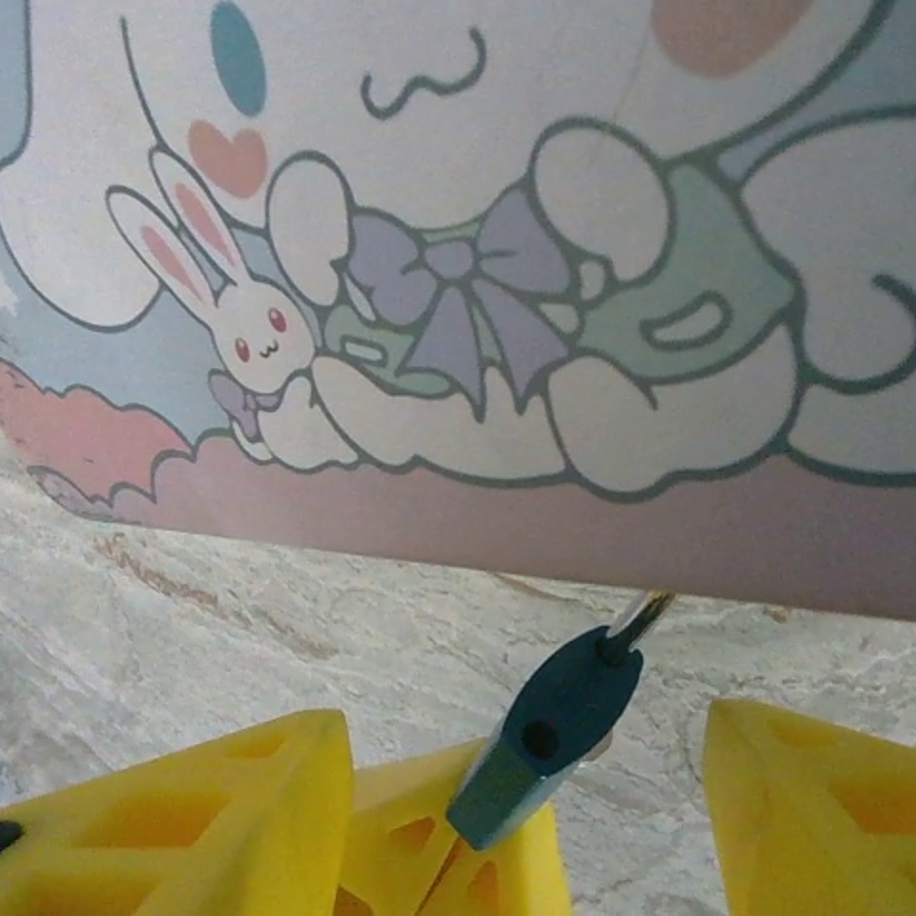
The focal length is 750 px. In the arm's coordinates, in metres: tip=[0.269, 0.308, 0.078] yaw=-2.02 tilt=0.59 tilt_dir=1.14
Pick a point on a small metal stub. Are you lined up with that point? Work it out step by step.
Small metal stub: at (638, 621)
Where the gripper would land: (528, 740)
Offset right in the picture ≈ 0.006 m
Offset up in the picture ≈ 0.012 m
Picture right, in the arm's axes = (cos(yaw), sin(yaw)) = (cos(-2.02), sin(-2.02)) = (-0.434, -0.901)
Picture up, in the arm's axes = (-sin(yaw), cos(yaw)) = (0.901, -0.434)
Move = offset right × picture right + offset up × picture up = 0.006 × (-0.434, -0.901) + 0.012 × (0.901, -0.434) = (0.008, -0.011) m
New position = tip + move = (0.269, 0.308) + (0.008, -0.011) = (0.277, 0.297) m
Distance to move = √(0.008² + (-0.011)²) = 0.014 m
Lined up (within 0.02 m)? 0.014 < 0.02, so yes
